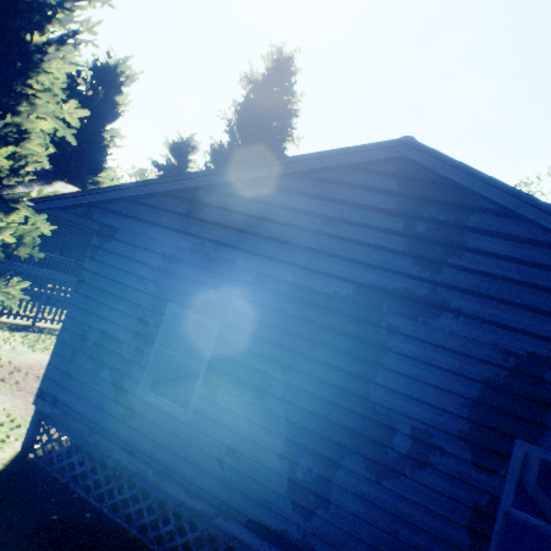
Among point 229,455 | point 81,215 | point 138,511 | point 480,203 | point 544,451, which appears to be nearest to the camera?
point 544,451

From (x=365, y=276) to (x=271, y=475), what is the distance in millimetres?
3057

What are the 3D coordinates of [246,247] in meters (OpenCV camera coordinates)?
(-0.49, -0.48, 6.28)

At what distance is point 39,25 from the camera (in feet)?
25.5

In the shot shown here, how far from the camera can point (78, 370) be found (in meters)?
6.92

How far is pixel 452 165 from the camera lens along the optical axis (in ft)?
16.3

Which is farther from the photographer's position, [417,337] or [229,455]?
[229,455]

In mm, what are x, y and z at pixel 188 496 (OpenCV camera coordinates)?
(-1293, 3177, 5955)

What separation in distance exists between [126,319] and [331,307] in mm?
3570

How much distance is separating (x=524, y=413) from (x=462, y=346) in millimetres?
924

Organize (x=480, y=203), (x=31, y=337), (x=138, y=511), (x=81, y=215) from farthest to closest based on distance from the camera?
(x=31, y=337) > (x=81, y=215) > (x=138, y=511) > (x=480, y=203)

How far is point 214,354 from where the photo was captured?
6.21m

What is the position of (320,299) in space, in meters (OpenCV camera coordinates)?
(0.63, 0.32, 5.84)

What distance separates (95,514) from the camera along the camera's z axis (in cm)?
638

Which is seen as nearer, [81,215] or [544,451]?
[544,451]

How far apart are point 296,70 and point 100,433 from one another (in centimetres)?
3490

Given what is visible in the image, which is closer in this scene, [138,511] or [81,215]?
[138,511]

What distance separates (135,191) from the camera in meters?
6.44

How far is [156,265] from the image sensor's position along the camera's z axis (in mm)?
6723

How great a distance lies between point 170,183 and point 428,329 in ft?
14.4

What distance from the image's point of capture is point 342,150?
17.6ft

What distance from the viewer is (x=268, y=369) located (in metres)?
5.94

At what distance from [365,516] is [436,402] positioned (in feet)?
5.51
